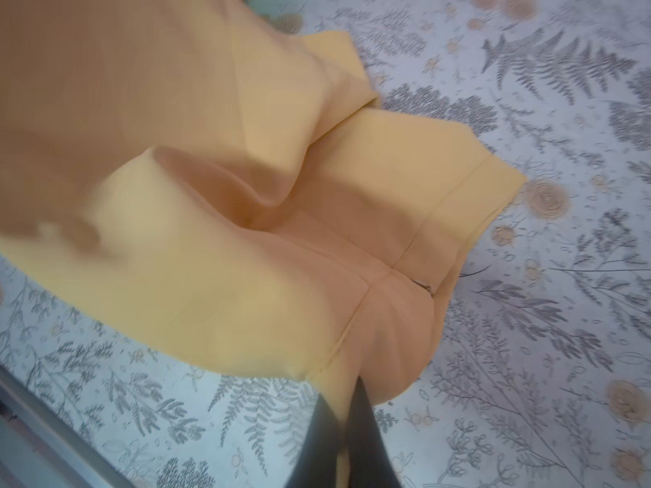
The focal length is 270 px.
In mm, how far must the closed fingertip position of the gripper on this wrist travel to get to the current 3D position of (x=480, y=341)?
183

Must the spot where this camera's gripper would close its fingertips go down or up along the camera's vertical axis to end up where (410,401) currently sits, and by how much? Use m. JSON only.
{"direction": "down", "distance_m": 0.072}

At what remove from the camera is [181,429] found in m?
0.25

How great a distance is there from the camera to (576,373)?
207mm

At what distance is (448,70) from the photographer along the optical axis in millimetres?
307

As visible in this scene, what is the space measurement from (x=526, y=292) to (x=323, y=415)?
0.23m

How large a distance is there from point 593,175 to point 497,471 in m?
0.26

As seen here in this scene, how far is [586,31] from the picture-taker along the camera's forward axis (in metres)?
0.29

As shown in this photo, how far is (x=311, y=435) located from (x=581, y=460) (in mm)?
252

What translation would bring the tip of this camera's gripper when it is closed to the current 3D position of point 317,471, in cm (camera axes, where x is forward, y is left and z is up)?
(-3.6, 0.9, 0.3)

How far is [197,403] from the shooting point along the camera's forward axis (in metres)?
0.25

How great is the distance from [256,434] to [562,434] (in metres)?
0.24

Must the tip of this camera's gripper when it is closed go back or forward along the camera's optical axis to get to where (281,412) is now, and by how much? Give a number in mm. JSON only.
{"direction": "forward", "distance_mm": 140}

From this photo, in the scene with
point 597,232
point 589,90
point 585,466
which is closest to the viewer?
point 585,466

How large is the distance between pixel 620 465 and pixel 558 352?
7.6 centimetres

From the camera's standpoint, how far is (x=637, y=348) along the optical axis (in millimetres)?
204

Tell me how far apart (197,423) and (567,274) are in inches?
13.59

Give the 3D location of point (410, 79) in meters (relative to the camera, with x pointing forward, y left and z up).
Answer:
(0.312, -0.101, 0.180)

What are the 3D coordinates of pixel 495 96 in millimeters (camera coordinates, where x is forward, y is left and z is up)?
(287, -189, 152)

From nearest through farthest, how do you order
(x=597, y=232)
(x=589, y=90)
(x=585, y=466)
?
(x=585, y=466)
(x=597, y=232)
(x=589, y=90)

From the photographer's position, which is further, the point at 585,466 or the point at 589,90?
the point at 589,90

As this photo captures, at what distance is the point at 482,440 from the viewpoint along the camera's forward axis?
206 mm

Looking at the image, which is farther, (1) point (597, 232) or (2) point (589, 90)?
(2) point (589, 90)

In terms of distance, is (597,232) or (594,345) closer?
(594,345)

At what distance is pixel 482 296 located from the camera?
235mm

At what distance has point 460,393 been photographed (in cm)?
21.8

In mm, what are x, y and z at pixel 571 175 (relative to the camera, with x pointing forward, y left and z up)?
(250, -241, 63)
